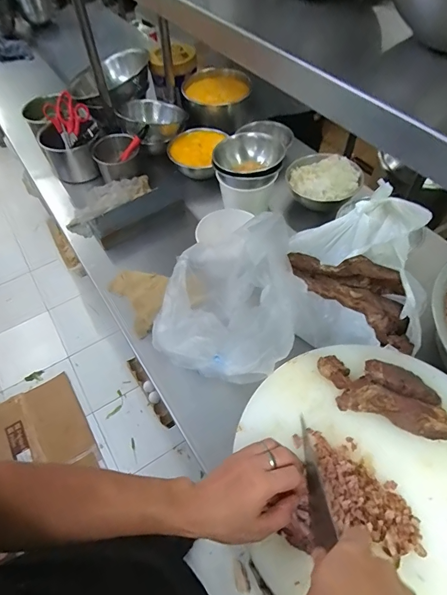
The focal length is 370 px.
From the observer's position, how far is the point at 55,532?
0.342 metres

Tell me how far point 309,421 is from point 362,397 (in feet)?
0.252

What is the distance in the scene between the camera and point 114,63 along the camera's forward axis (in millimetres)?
1164

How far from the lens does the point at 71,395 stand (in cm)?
162.3

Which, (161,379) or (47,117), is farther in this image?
(47,117)

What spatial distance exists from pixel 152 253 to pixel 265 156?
0.340 m

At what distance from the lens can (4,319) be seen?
6.003ft

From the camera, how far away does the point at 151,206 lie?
89.9 cm

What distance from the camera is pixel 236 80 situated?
1095mm

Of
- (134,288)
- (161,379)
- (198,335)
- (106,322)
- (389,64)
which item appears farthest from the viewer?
(106,322)

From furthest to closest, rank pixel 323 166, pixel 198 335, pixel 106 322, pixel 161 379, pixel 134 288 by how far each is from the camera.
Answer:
pixel 106 322, pixel 323 166, pixel 134 288, pixel 161 379, pixel 198 335

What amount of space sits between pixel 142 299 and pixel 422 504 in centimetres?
55.6

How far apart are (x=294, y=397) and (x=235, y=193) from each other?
0.513m

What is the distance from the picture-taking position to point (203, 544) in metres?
1.188

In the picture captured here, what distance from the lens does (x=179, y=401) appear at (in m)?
0.680

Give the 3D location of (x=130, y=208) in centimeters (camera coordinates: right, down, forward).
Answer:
(-22.6, -21.6, 88.7)

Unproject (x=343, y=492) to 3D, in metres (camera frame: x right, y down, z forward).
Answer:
(0.144, 0.235, 0.440)

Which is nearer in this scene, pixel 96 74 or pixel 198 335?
pixel 198 335

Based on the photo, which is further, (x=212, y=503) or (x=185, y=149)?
(x=185, y=149)

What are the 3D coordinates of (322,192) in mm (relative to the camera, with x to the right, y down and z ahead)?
(217, -229, 817)

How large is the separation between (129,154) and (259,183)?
376 mm

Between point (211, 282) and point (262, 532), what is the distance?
1.437 feet

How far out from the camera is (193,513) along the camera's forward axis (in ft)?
1.253
